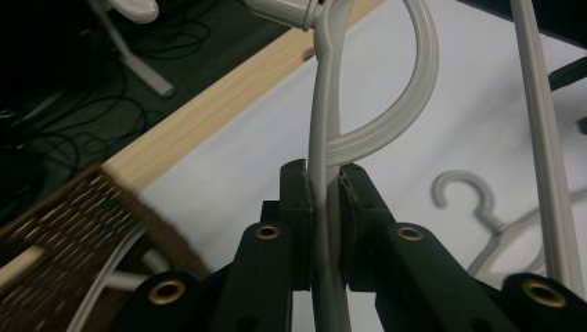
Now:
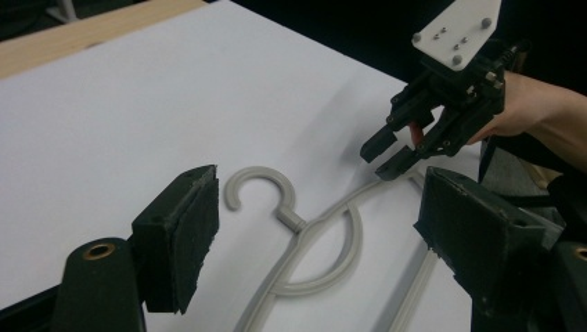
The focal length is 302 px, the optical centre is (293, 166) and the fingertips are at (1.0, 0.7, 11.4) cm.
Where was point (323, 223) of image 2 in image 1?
[522, 228]
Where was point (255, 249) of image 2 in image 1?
[460, 241]
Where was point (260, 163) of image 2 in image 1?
[462, 167]
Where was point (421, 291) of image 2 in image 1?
out of view
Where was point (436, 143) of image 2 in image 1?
out of view
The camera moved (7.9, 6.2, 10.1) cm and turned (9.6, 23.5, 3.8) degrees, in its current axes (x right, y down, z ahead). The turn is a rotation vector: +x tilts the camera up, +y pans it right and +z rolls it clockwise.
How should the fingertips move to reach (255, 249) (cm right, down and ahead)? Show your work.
Match in image 1: (460, 241)
Lens distortion: small
Without the rotation = (460, 241) rotated by (-9.6, -23.5, -3.8) degrees = (332, 278)
Shift in x = 332 - 255 = 77 px
Pixels from centre = 332 - 293 = 39 px
Depth = (focal length * move right - pixels from centre * move ahead) / shift = (302 * 7.9 - 39 * 10.1) / 77 = (2385.8 - 393.9) / 77 = 1991.9 / 77 = 25.9 cm
Right of the camera = (x - centre x) * depth / focal length = (255 - 293) * 25.9 / 302 = -3.3 cm
Down from the camera = (y - centre y) * depth / focal length = (249 - 166) * 25.9 / 302 = 7.1 cm
Offset = (right, down, depth) - fingertips = (-3.3, 7.1, 25.9) - (1.0, 0.7, 11.4) = (-4.3, 6.4, 14.5) cm
If I closed now, would that point be between the fingertips? no
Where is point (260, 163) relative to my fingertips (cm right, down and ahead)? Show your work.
Match in image 1: (462, 167)
Lens distortion: small
Without the rotation = (462, 167) rotated by (-9.6, -23.5, -3.8) degrees = (325, 209)
Shift in x = 325 - 260 = 65 px
Pixels from centre = 325 - 293 = 32 px
Depth = (focal length * move right - pixels from centre * move ahead) / shift = (302 * 7.9 - 32 * 10.1) / 65 = (2385.8 - 323.2) / 65 = 2062.6 / 65 = 31.7 cm
Right of the camera = (x - centre x) * depth / focal length = (260 - 293) * 31.7 / 302 = -3.5 cm
Down from the camera = (y - centre y) * depth / focal length = (163 - 166) * 31.7 / 302 = -0.3 cm
Offset = (right, down, depth) - fingertips = (-3.5, -0.3, 31.7) - (1.0, 0.7, 11.4) = (-4.5, -1.0, 20.3) cm
If I closed now, would that point be between the fingertips? no
